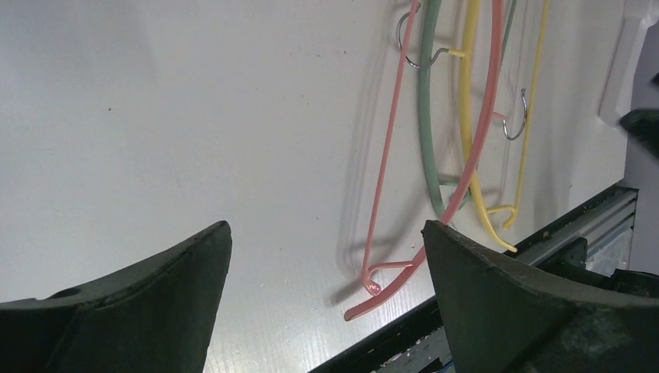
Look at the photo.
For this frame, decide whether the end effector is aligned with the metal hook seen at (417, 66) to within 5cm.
no
